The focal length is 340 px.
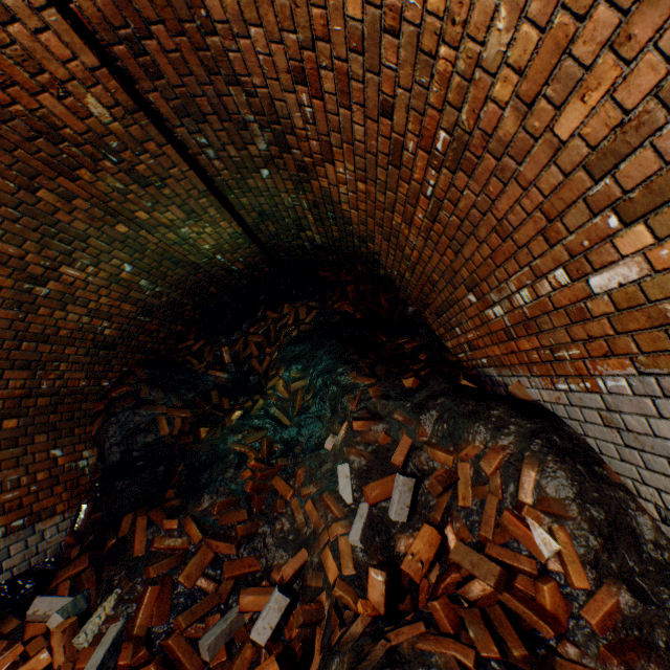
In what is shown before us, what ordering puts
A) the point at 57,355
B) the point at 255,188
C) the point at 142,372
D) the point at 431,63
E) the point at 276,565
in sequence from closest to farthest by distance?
the point at 431,63 < the point at 276,565 < the point at 255,188 < the point at 57,355 < the point at 142,372

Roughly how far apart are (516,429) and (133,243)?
394 centimetres

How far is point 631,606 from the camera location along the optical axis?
1562mm

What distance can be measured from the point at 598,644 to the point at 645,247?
1.88 meters

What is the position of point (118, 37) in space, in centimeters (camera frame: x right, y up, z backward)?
(-118, 163, -183)

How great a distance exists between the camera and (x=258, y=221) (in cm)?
401

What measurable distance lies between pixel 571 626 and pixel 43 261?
15.0 ft

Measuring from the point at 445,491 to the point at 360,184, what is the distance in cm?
247

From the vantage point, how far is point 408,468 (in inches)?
107

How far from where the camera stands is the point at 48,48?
1712 mm

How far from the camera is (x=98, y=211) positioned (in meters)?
3.01

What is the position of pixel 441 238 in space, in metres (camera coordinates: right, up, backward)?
(0.82, 0.74, -2.57)

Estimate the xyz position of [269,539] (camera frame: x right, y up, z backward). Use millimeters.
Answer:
(-541, -1692, -2770)

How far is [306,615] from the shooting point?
7.12 feet

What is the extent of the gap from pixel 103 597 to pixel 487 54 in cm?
380

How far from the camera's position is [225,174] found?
308 centimetres

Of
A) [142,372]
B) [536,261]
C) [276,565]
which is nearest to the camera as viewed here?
[536,261]

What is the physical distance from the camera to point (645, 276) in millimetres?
1183

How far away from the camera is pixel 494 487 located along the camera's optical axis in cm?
214

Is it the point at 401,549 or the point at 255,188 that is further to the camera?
the point at 255,188

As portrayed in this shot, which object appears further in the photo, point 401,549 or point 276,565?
point 276,565

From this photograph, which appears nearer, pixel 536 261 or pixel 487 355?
pixel 536 261

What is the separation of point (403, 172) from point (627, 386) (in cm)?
175
